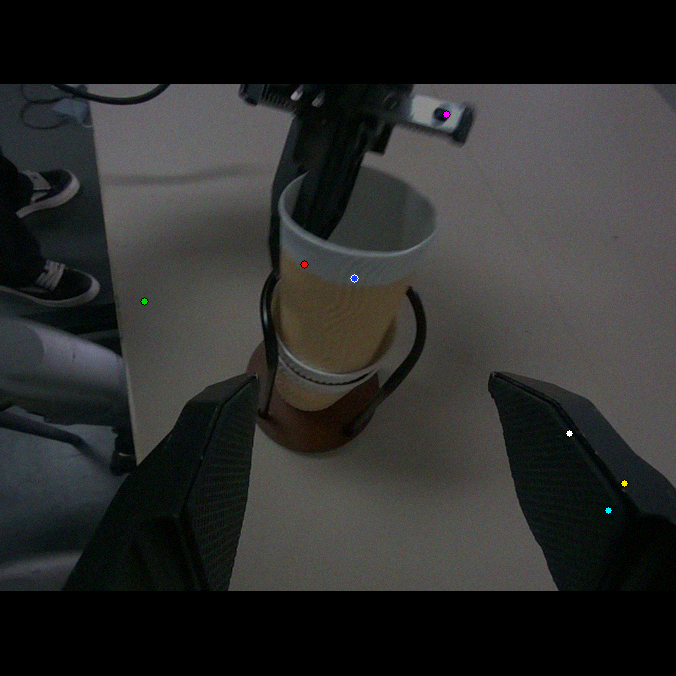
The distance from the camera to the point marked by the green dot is 33.1 cm.
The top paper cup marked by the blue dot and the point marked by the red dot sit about 2.1 cm from each other.
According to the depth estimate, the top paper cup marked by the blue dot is 16.3 cm from the camera.
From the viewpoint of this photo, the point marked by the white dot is 7.2 cm away.
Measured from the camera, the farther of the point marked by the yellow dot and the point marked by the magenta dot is the point marked by the magenta dot.
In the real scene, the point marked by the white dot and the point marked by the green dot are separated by 32.5 cm, point to point.
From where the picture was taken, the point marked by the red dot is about 16.5 cm away.
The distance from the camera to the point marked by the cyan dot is 6.1 cm.
